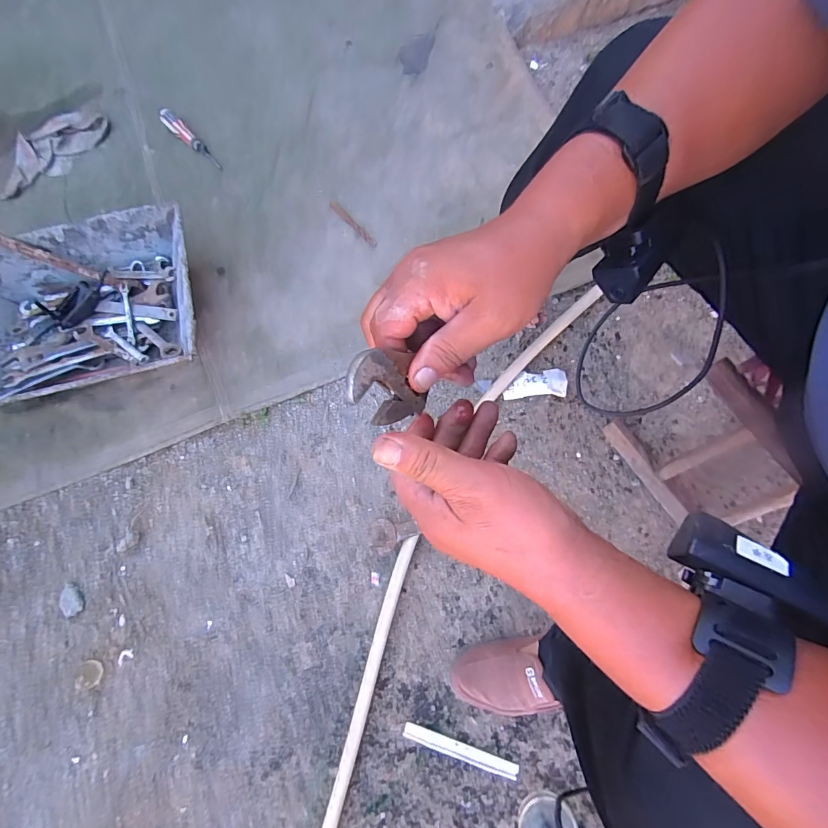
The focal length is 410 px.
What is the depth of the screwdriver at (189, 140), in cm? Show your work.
Opposite edges: (158, 116), (221, 165)
Physical size across the line of sight ≈ 16.9 cm
Size in pixels = sqrt((221 - 158)^2 + (165 - 116)^2) = 80 px
Distance = focal length * physical size / size in pixels = 410 * 16.9 / 80 = 86.6 cm
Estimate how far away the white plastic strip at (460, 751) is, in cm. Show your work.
Opposite edges: (403, 729), (518, 774)
Physical size across the line of sight ≈ 19.0 cm
Size in pixels = sqrt((518 - 403)^2 + (774 - 729)^2) = 123 px
Distance = focal length * physical size / size in pixels = 410 * 19.0 / 123 = 63.3 cm
